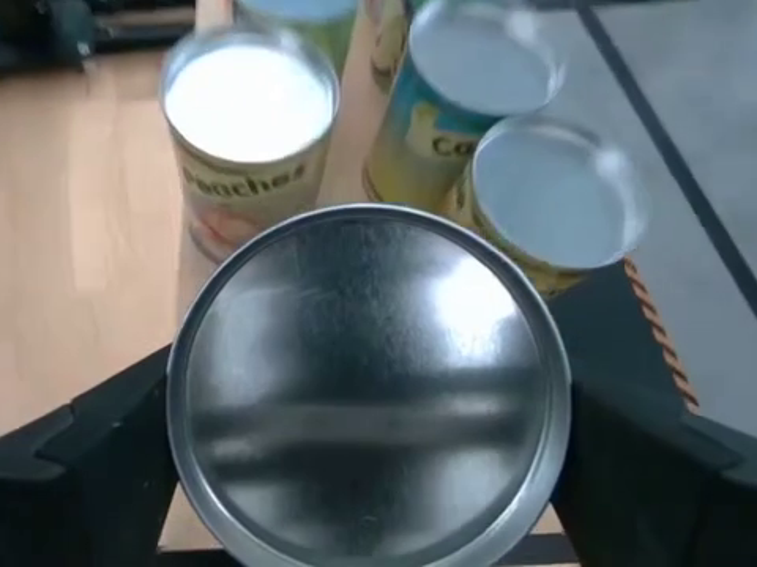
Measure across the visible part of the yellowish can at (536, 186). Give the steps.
Actual size ≈ 6.6 cm
Opposite edges: (481, 140), (622, 257)
Apparent size = √((622 - 481)² + (257 - 140)²) = 183 px
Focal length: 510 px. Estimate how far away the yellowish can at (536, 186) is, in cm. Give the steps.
Depth = focal length × actual size / apparent size = 510 × 6.6 / 183 = 18.4 cm
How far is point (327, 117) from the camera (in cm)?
19.1
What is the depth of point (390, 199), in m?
0.281
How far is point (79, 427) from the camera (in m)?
0.067
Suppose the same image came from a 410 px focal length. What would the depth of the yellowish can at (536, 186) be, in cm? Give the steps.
Depth = focal length × actual size / apparent size = 410 × 6.6 / 183 = 14.8 cm
